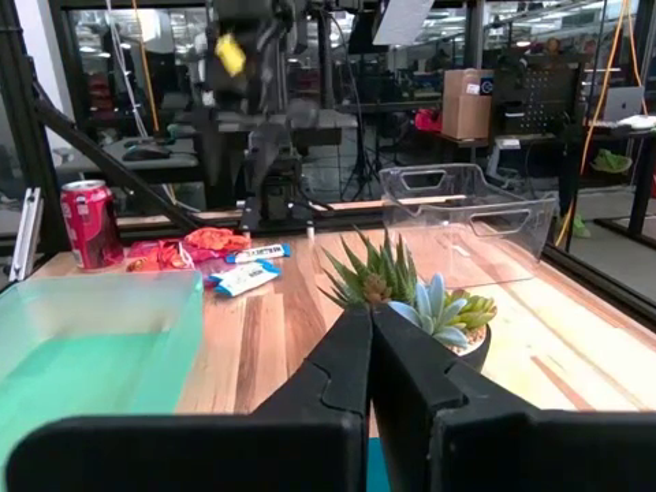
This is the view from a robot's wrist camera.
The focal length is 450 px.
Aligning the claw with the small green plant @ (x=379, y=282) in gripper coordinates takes 2.5 centimetres to the right and 8.8 centimetres down.
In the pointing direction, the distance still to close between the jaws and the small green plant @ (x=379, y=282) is 20.9 centimetres.
